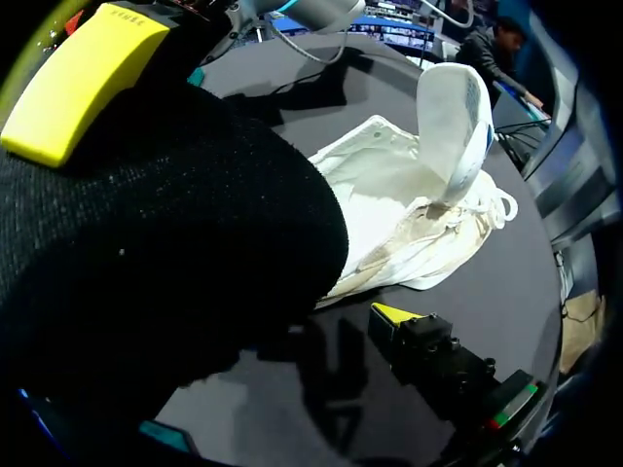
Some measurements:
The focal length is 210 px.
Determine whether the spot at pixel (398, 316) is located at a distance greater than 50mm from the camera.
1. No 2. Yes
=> 2.
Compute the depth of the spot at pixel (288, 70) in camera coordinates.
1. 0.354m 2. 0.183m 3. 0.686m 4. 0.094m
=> 1.
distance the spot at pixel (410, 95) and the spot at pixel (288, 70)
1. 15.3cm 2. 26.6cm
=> 2.
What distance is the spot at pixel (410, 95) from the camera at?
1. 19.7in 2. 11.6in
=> 2.
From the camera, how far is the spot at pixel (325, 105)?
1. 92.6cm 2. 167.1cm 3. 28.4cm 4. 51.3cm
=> 3.
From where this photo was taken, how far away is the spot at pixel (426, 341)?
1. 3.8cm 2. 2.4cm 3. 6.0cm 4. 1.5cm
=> 3.
